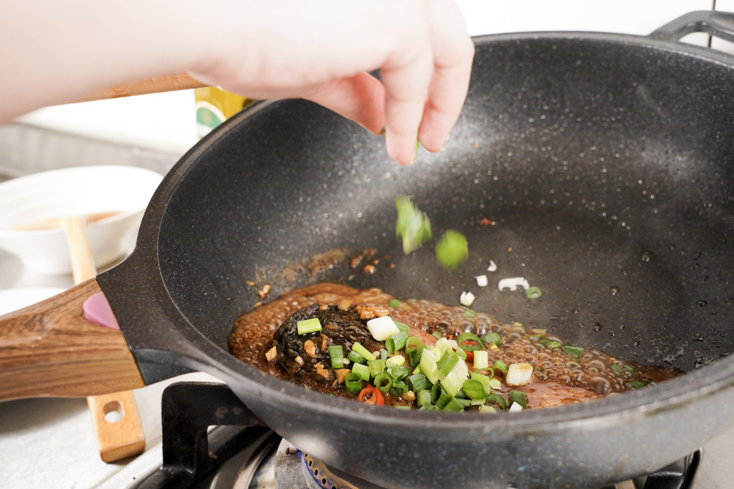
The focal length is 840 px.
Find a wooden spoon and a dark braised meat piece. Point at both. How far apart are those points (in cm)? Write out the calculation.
Wooden spoon: at (102, 405), depth ≈ 50.4 cm
Dark braised meat piece: at (317, 344), depth ≈ 46.2 cm
Offset in the image plane ≈ 13.8 cm
Depth offset = 50.4 − 46.2 = 4.2 cm
Distance = √(offset in the image plane² + depth offset²) = √(13.8² + 4.2²) = 14.4 cm
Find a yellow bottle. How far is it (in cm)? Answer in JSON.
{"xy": [215, 107], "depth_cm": 63.8}
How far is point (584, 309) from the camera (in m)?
0.510
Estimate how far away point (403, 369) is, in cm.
43.9
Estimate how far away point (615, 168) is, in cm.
58.5
